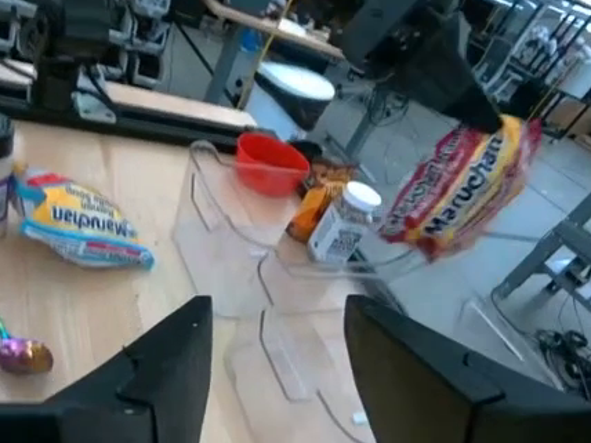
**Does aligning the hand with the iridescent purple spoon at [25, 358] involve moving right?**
nope

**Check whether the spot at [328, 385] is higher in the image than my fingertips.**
nope

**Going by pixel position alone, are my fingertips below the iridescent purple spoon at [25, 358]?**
nope

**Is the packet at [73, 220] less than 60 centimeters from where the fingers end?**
yep

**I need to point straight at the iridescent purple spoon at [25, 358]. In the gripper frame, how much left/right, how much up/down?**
left by 16.0 centimeters, then down by 13.8 centimeters

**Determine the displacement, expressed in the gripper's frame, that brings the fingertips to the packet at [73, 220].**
left by 14.8 centimeters, then down by 6.6 centimeters, then forward by 26.5 centimeters

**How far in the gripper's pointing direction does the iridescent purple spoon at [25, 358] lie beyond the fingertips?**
roughly 17.1 centimeters

